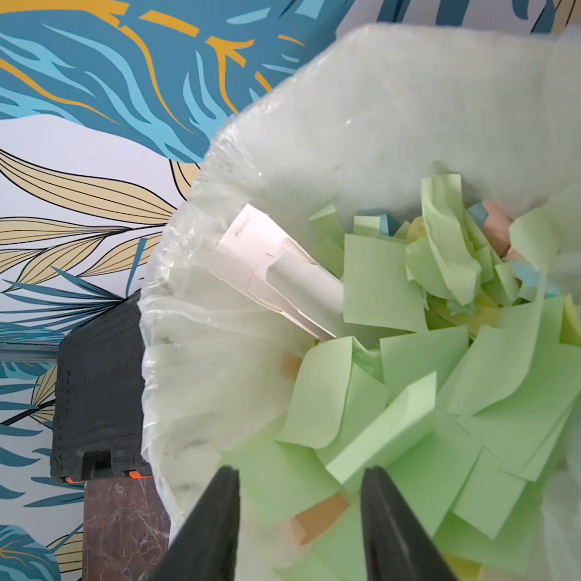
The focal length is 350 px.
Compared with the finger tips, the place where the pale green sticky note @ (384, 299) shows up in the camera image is higher.
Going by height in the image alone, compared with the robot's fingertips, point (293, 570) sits lower.
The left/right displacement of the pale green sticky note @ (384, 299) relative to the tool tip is 0.051 m to the right.
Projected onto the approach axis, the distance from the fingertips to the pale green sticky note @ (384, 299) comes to 0.125 m.
